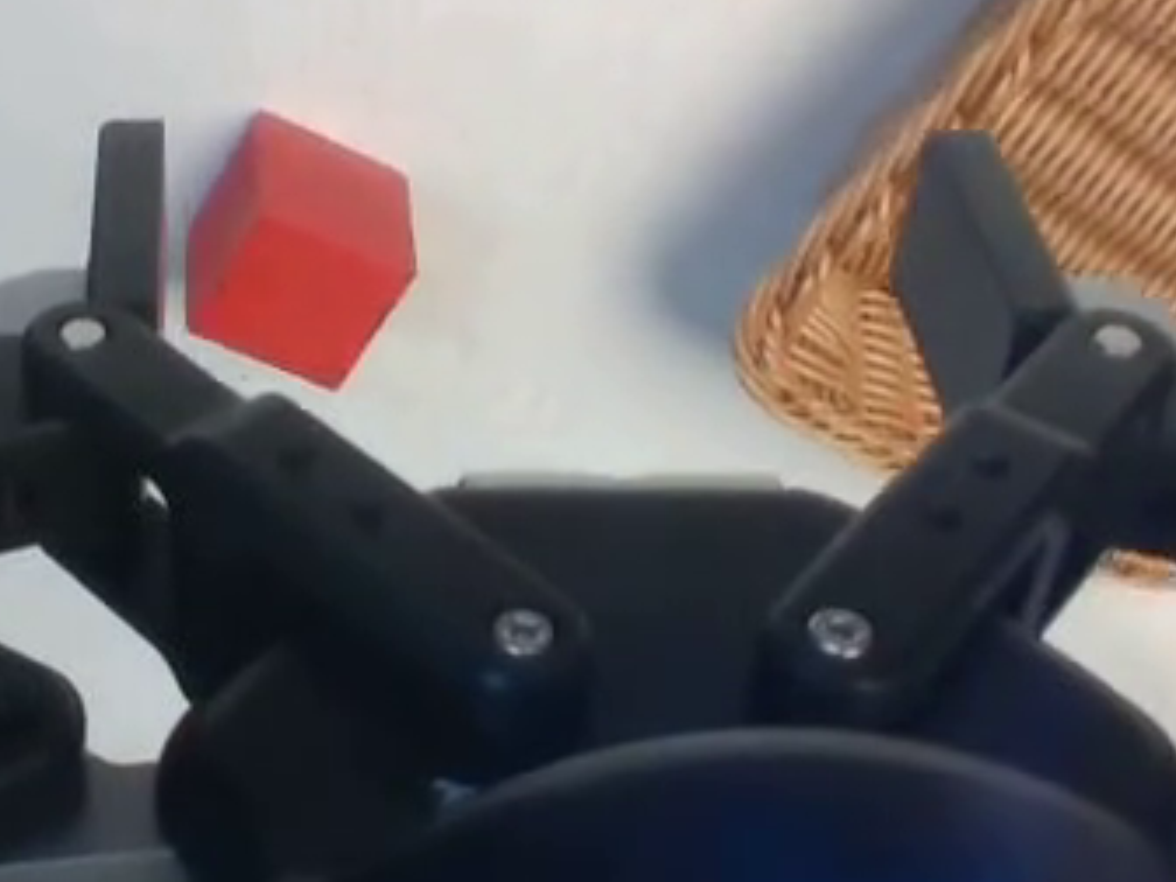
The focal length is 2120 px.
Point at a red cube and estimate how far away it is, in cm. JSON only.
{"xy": [299, 243], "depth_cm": 58.2}
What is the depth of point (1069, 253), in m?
0.63
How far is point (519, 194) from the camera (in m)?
0.63
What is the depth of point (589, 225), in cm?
64.1
